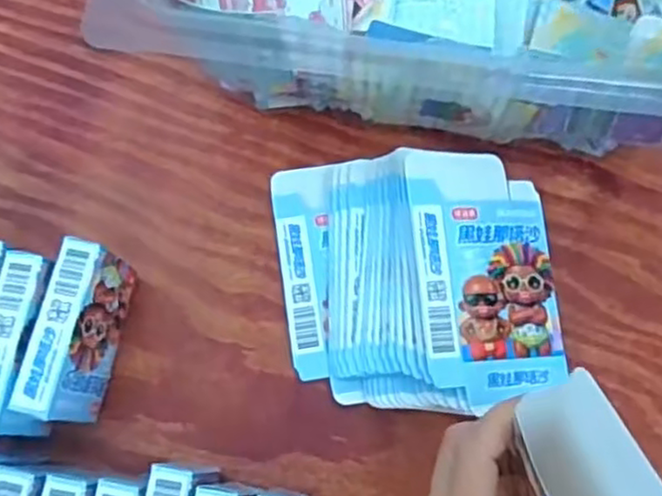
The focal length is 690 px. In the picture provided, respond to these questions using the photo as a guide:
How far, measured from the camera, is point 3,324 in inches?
13.71

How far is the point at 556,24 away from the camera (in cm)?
39.1

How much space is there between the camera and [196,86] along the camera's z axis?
450 mm

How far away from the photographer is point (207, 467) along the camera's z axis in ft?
1.266

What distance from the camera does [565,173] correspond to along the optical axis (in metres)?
0.434

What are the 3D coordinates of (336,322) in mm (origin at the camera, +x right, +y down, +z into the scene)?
(3, 43, 401)

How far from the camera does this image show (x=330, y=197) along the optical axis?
42.4cm

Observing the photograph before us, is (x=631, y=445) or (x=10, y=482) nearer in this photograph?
(x=631, y=445)

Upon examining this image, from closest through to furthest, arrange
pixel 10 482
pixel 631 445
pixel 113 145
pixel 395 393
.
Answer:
pixel 631 445 < pixel 10 482 < pixel 395 393 < pixel 113 145

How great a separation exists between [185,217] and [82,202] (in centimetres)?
6.6

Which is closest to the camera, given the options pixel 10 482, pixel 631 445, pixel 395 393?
pixel 631 445

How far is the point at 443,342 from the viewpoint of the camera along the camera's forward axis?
36.6cm

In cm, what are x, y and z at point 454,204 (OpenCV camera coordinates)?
(7.0, -2.5, 38.8)

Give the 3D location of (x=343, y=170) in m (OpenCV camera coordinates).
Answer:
(0.008, -0.048, 0.425)

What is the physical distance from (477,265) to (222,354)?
0.157 m

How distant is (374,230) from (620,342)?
0.522ft

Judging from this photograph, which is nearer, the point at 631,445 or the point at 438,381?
the point at 631,445

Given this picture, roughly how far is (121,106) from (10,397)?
202mm

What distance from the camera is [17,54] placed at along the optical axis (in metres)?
0.463

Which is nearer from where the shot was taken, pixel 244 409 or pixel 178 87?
pixel 244 409

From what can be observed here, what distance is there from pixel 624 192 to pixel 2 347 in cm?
36.7

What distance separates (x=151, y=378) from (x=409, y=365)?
0.504 feet

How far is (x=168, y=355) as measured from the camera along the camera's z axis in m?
0.408
